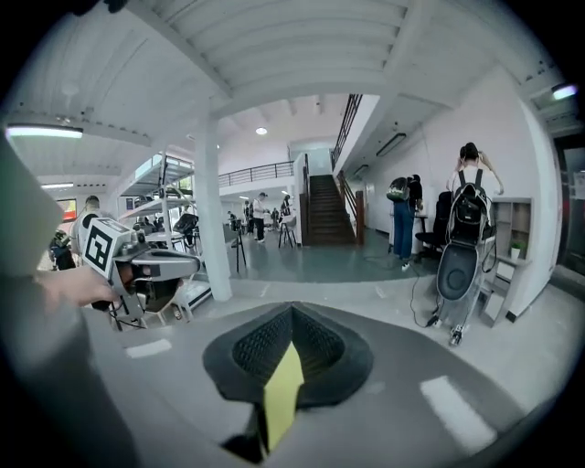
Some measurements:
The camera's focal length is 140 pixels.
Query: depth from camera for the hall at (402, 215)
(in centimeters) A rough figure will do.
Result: Looks like 191 cm.
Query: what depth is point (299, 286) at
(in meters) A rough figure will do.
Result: 1.68 m or so.
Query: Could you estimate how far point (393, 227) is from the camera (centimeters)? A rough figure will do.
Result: About 276 cm from the camera.
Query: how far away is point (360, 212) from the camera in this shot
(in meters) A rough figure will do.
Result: About 3.08 m.
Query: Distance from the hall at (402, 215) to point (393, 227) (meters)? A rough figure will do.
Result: Best guess: 1.00 m.
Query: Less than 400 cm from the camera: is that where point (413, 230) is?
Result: Yep.
